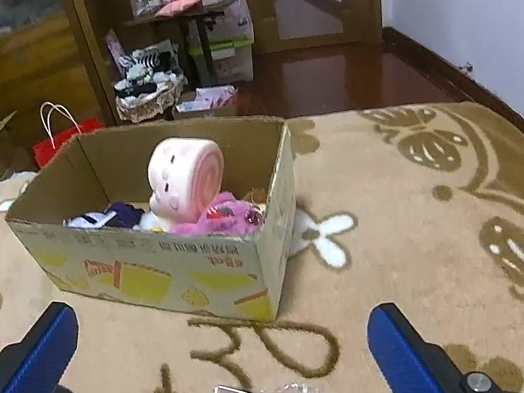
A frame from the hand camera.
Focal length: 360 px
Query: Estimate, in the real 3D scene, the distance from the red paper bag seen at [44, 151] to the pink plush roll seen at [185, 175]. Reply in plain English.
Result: Roughly 84.2 cm in a straight line.
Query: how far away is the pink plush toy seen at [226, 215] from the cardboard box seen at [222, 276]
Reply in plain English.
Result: About 4.5 cm apart.
